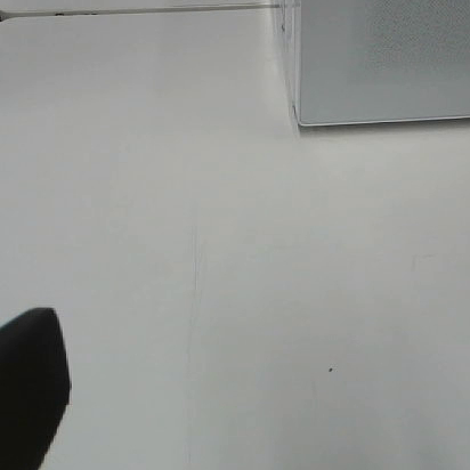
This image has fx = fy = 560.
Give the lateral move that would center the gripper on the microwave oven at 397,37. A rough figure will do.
Right by 9 centimeters.
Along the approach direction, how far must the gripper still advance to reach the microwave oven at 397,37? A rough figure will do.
38 centimeters.
